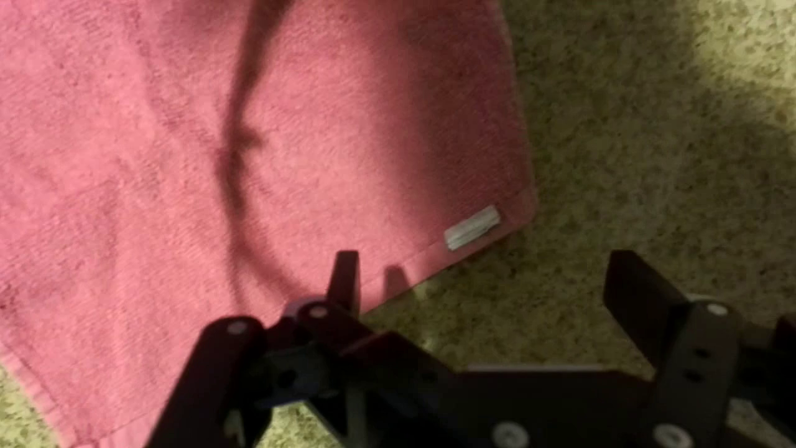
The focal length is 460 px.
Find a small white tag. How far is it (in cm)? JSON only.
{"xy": [462, 234], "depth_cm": 20.7}
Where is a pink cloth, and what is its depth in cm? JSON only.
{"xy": [241, 137], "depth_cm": 21.7}
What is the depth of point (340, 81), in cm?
21.5
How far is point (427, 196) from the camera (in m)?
0.218
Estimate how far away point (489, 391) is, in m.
0.081
